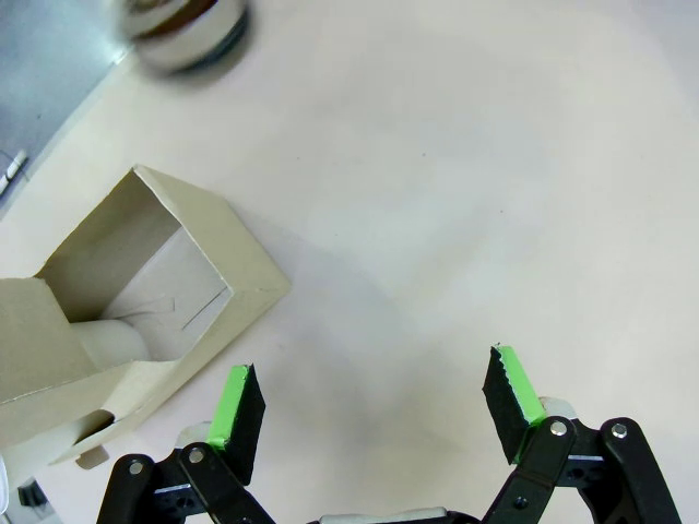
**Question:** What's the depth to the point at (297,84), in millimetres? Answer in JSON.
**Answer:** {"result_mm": 255}

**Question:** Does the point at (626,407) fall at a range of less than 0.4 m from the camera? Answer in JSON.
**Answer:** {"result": true}

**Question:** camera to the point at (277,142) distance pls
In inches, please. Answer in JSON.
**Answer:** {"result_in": 10.0}

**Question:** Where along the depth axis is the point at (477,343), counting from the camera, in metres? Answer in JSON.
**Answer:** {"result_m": 0.230}

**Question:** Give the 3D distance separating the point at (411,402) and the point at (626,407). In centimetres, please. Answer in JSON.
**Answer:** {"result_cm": 15.2}

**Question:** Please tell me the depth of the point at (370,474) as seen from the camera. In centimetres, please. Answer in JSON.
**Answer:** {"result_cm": 23.6}

